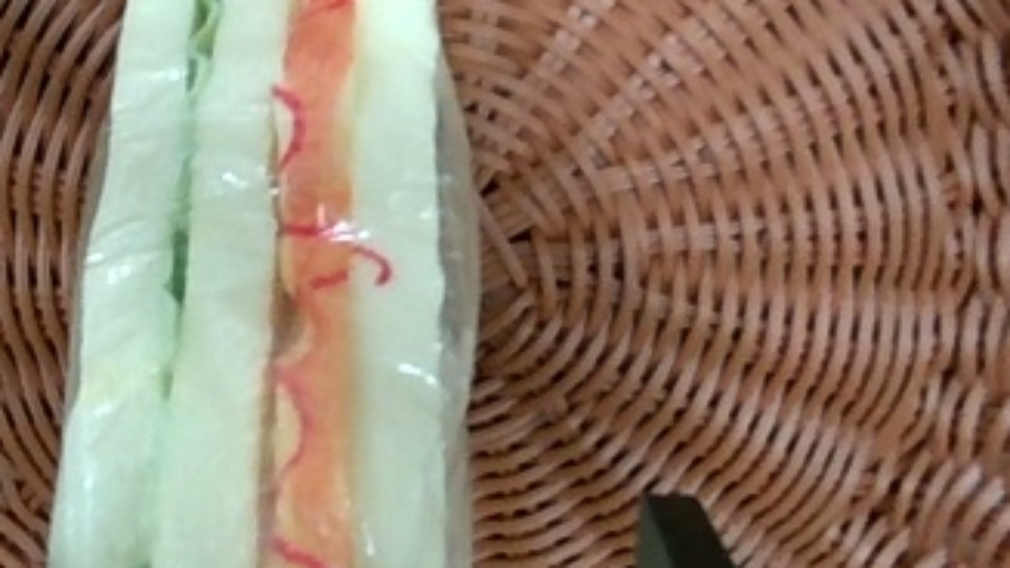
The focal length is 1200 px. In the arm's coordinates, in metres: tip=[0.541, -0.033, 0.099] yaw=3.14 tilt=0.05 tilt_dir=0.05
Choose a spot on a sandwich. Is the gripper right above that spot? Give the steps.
Sandwich: pixel (279, 334)
Going straight down, the gripper lands at: (302, 516)
Offset right in the image: about -0.002 m
Offset up in the image: about 0.027 m
Image right, in the arm's axes = (cos(yaw), sin(yaw)) = (cos(3.14), sin(3.14)) = (-1.000, 0.002)
Image up, in the arm's axes = (-sin(yaw), cos(yaw)) = (-0.002, -1.000)
Move = offset right * image right + offset up * image up = -0.002 * (-1.000, 0.002) + 0.027 * (-0.002, -1.000) = (0.002, -0.027) m
New position = tip + move = (0.541, -0.033) + (0.002, -0.027) = (0.543, -0.060) m
Length of the move = sqrt(0.002^2 + (-0.027)^2) = 0.027 m
Lined up (within 0.02 m)? 0.027 >= 0.02, so no
